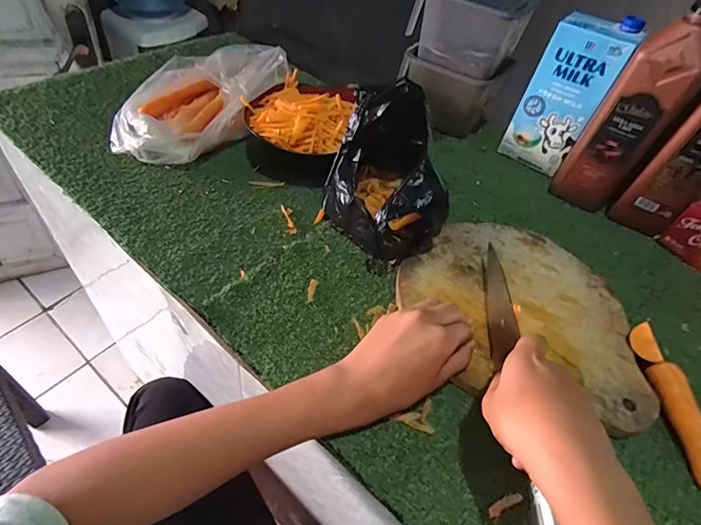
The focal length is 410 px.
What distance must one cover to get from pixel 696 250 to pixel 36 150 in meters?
0.872

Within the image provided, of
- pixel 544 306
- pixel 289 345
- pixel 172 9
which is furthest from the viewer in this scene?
pixel 172 9

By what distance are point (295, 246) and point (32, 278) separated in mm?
1585

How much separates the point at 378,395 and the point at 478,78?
1.652 feet

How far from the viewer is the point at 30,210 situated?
1321mm

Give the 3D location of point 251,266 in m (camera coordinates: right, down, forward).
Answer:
(-0.114, 0.005, 0.464)

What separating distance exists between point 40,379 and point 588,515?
1.603 metres

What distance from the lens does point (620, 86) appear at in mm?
531

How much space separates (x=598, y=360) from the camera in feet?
1.434

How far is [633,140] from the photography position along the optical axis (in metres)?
0.551

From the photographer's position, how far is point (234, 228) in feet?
1.652

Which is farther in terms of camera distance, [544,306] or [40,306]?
[40,306]

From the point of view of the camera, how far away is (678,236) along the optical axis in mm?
585

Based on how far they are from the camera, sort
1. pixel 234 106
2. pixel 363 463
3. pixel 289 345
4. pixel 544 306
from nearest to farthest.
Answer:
pixel 363 463
pixel 289 345
pixel 544 306
pixel 234 106

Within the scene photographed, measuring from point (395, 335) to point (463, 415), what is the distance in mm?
103

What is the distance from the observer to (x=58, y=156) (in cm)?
52.6

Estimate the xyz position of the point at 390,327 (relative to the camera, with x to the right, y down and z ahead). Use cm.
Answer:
(3.4, 5.8, 37.3)

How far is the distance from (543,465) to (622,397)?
0.708 ft

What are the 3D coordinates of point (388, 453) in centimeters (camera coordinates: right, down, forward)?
(3.0, 16.2, 35.7)

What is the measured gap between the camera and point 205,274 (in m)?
0.445

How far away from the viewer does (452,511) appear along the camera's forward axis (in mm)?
338

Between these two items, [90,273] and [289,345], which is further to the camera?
[90,273]

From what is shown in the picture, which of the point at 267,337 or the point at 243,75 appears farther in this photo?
the point at 243,75
